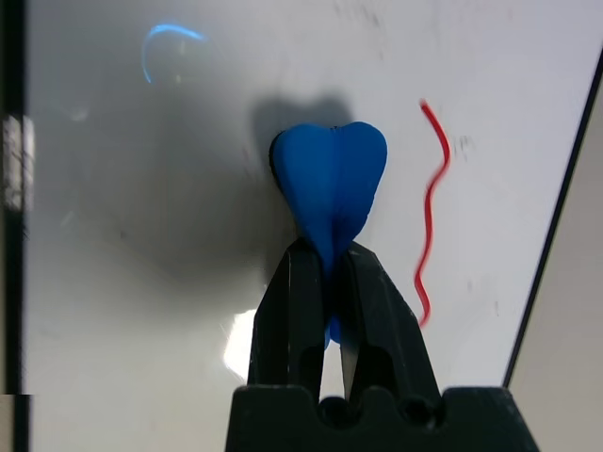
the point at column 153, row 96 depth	11.1 cm
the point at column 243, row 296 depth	13.3 cm
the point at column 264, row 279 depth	13.4 cm
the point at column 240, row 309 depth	13.4 cm
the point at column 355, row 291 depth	9.3 cm
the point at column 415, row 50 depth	13.2 cm
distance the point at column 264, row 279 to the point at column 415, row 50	9.9 cm
